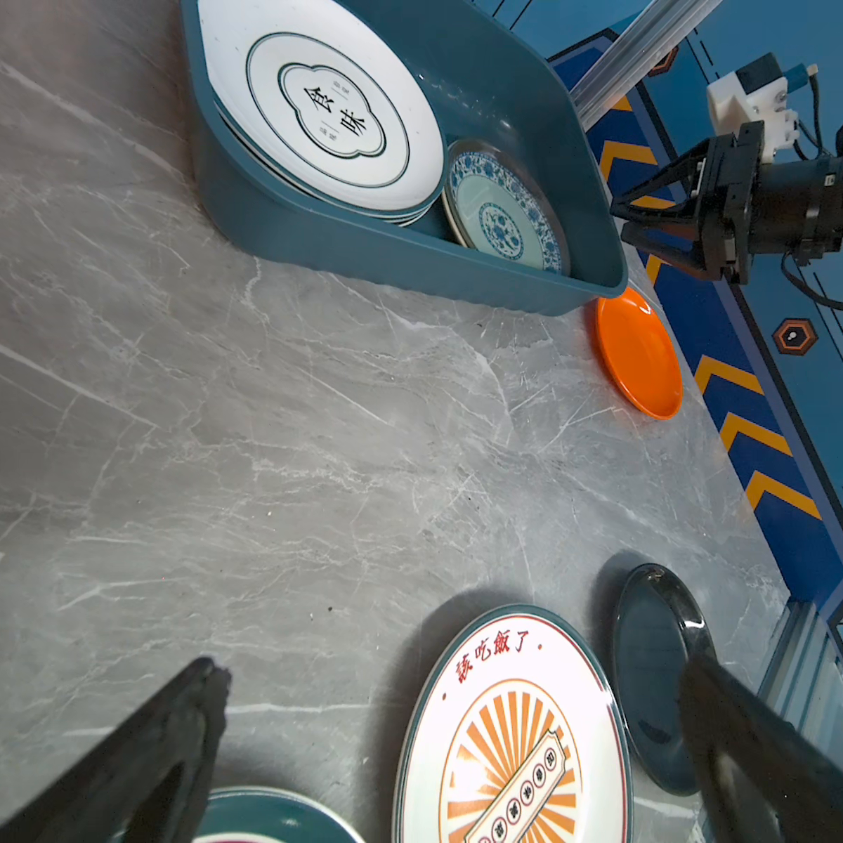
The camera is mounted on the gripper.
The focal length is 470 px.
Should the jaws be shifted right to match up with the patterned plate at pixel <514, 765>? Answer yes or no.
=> yes
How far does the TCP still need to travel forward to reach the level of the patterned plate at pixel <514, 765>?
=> About 10 centimetres, forward only.
